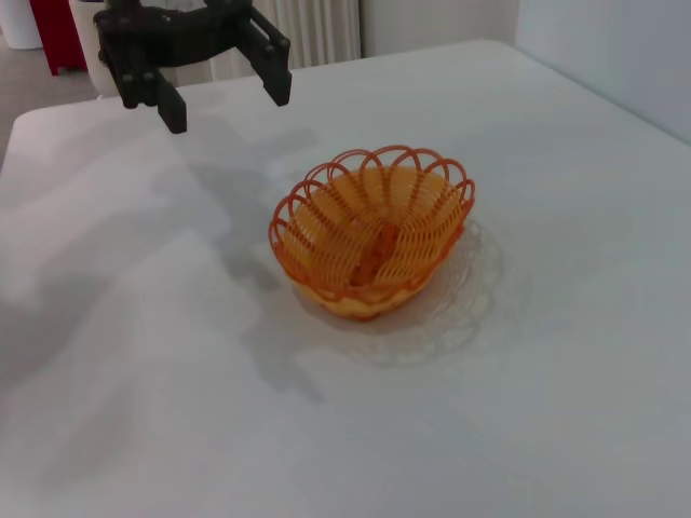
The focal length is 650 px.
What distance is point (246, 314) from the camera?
41.4 centimetres

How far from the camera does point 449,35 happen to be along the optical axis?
1246 mm

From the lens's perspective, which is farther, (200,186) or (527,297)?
(200,186)

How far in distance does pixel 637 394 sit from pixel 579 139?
0.308m

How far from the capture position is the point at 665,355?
1.199 ft

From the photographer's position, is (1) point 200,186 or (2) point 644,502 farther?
(1) point 200,186

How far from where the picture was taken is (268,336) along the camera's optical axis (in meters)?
0.396

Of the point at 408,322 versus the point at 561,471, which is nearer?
the point at 561,471

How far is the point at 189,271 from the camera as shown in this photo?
455 millimetres

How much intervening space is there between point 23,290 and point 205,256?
122 mm

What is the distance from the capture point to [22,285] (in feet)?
1.487

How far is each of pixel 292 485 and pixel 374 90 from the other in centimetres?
50.5

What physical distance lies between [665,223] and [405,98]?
31.3cm

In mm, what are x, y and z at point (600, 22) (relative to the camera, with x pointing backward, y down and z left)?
(-651, -235, -246)

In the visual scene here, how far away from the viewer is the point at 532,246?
0.458 meters

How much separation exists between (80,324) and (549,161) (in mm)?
388

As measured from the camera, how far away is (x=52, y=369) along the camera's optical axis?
38.3 cm

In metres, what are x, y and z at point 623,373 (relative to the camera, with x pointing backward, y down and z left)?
(-0.356, 0.062, -0.147)

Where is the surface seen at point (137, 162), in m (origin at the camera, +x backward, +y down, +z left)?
(-0.600, -0.089, 0.195)

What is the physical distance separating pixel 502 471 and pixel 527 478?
0.45 inches

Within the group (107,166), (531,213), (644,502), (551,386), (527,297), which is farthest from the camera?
(107,166)

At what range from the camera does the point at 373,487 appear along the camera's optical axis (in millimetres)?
306

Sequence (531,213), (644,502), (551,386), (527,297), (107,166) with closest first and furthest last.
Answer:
1. (644,502)
2. (551,386)
3. (527,297)
4. (531,213)
5. (107,166)
